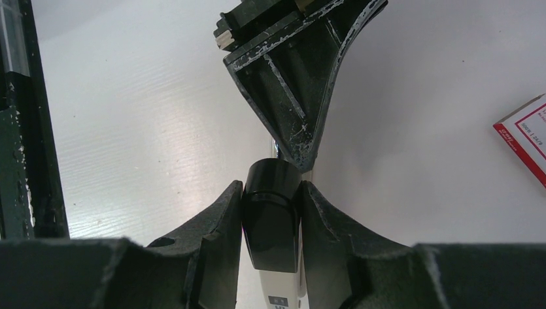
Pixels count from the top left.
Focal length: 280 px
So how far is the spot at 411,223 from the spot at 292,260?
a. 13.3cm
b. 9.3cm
a
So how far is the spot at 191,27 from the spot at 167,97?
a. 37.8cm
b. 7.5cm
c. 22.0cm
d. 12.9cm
b
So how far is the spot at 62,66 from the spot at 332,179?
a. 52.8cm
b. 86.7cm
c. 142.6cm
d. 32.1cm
d
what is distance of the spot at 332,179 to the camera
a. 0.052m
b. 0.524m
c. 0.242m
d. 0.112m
c
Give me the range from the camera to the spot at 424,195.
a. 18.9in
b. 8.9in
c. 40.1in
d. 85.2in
b
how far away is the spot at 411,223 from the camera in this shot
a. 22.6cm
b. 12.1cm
a
